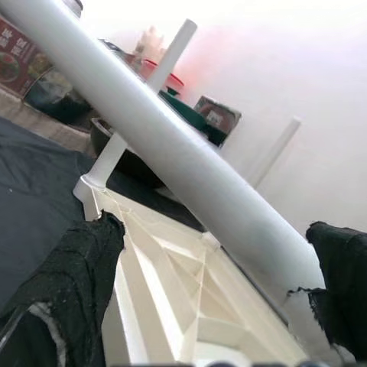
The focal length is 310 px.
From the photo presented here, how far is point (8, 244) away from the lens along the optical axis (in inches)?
14.93

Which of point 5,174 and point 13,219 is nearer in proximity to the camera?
point 13,219

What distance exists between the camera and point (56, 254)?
0.246ft

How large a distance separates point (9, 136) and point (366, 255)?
30.17 inches

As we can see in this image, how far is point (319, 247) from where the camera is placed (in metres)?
0.097

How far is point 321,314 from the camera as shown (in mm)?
83

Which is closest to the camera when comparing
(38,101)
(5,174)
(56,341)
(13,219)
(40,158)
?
(56,341)

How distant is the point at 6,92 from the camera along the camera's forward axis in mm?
1053

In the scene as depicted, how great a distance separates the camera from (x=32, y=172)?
60.1 centimetres

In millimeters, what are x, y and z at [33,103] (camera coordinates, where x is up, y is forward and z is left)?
(273, 1080, 511)

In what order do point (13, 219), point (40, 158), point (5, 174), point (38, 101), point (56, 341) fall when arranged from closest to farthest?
point (56, 341), point (13, 219), point (5, 174), point (40, 158), point (38, 101)

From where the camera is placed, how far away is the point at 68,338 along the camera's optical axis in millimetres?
64

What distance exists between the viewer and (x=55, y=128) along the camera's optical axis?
1133 mm

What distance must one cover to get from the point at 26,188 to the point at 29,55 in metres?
0.724

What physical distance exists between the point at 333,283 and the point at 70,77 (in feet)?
0.647

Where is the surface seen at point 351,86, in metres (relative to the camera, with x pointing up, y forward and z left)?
(0.268, 0.833, -0.464)

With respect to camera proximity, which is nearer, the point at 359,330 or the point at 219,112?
the point at 359,330

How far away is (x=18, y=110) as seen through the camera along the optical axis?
106.8 centimetres

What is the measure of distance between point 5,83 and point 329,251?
47.43 inches

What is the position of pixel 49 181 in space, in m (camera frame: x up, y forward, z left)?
(0.004, 0.611, 0.259)

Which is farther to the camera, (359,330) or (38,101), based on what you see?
(38,101)

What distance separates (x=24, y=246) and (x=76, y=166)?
0.430 metres

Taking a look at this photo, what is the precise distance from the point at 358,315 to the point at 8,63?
4.004 feet
